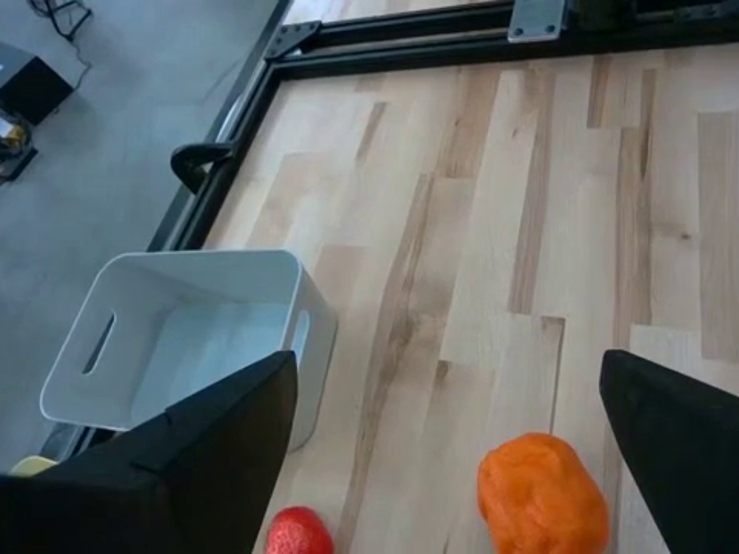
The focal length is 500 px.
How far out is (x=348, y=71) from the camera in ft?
1.883

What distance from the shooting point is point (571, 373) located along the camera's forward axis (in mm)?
331

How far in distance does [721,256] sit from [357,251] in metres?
0.283

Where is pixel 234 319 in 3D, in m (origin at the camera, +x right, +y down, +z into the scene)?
(-0.120, 0.038, 0.458)

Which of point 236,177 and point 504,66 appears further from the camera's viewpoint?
point 236,177

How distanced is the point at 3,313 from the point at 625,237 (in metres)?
2.397

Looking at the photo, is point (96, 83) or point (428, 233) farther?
point (96, 83)

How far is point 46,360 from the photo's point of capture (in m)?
1.869

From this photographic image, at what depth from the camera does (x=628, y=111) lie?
0.417 meters

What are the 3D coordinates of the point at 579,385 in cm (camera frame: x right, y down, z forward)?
(14.2, 7.3, 32.6)

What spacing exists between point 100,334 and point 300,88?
13.71 inches

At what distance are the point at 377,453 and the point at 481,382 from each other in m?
0.089

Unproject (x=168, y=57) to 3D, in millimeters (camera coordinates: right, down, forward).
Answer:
(-1032, -1133, 2654)

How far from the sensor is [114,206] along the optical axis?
2185 mm

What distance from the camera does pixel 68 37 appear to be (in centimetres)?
310.9

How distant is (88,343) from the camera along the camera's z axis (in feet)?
1.377

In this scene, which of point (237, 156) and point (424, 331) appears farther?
point (237, 156)

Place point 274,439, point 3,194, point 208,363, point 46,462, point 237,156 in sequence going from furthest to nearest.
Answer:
point 3,194, point 237,156, point 208,363, point 46,462, point 274,439

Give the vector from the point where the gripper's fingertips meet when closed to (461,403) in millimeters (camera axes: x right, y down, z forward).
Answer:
(47, 70, 241)

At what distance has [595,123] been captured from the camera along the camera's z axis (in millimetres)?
424

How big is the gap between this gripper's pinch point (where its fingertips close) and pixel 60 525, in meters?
0.078

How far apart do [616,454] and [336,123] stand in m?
0.415

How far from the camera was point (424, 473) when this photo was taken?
335 mm

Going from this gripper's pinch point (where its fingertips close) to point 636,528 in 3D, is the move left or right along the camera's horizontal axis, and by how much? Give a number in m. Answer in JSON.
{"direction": "right", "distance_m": 0.137}

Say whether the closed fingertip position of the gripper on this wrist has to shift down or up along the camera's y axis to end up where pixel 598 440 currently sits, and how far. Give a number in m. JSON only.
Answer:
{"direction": "down", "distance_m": 0.084}

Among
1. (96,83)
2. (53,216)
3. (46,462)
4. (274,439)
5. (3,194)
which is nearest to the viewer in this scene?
(274,439)

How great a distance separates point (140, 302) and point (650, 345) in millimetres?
417
